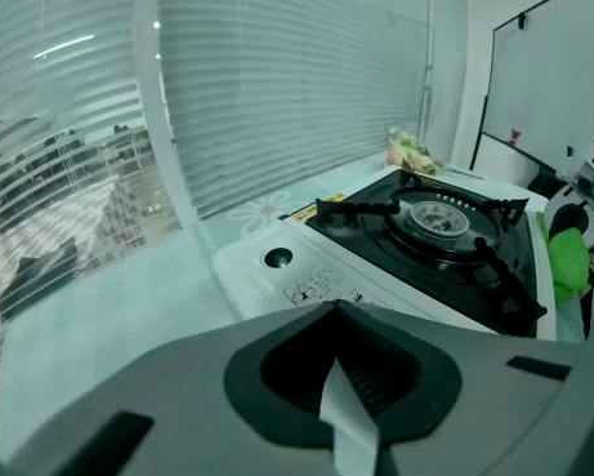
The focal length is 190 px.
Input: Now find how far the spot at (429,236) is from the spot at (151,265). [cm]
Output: 38.7 centimetres.
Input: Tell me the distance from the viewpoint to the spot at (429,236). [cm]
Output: 16.4 centimetres.
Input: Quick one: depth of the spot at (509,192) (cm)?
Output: 33.1 centimetres.
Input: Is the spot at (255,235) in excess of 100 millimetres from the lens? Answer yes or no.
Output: Yes.
